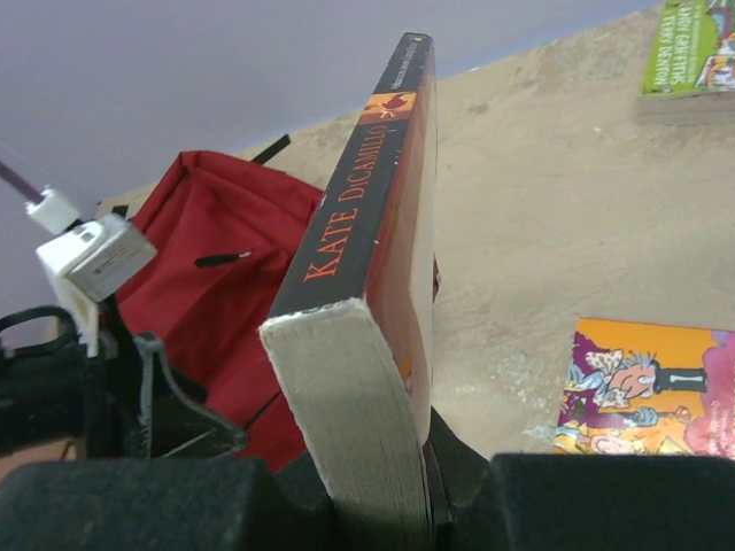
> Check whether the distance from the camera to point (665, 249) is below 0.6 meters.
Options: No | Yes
Yes
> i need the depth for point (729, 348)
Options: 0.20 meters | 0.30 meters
0.30 meters
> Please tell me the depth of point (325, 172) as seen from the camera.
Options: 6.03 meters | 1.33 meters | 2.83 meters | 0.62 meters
0.62 meters
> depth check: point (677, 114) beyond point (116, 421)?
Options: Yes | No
Yes
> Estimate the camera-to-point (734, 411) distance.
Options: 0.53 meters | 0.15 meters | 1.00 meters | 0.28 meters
0.28 meters
